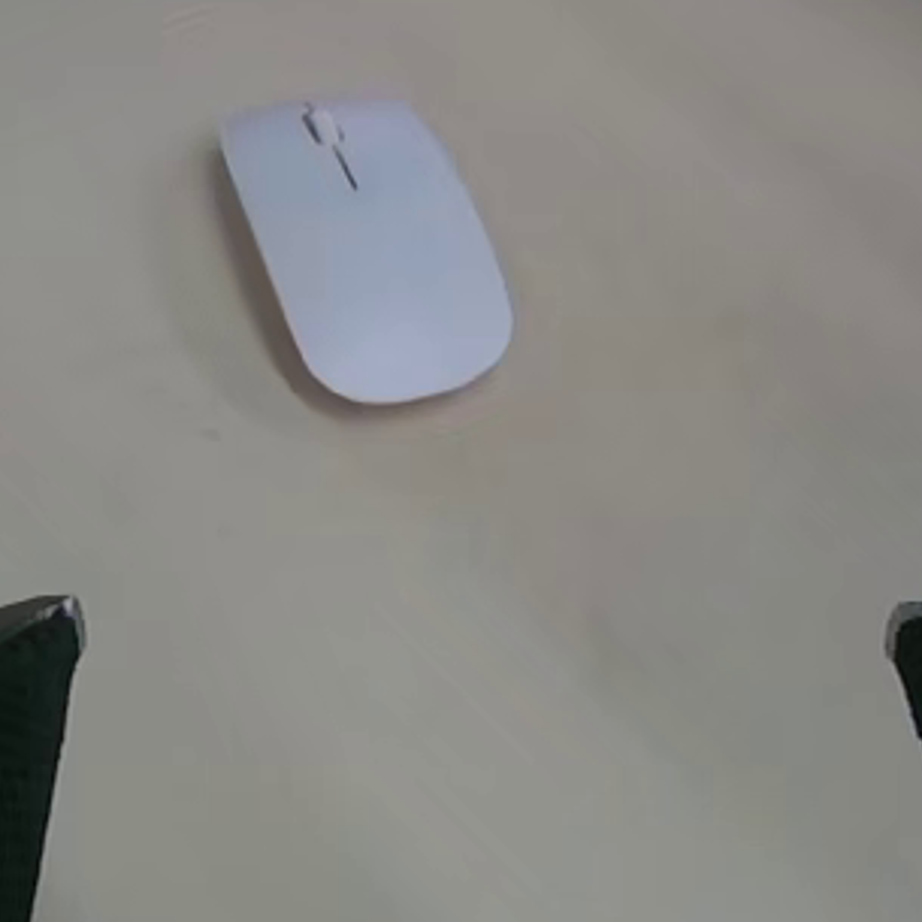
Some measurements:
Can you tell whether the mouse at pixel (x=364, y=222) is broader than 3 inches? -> no
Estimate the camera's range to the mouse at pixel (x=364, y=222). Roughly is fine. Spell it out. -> twelve inches
